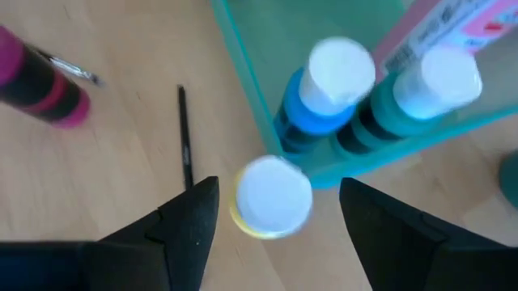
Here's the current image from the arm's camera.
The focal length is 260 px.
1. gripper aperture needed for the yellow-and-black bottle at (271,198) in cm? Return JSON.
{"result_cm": 2.7}
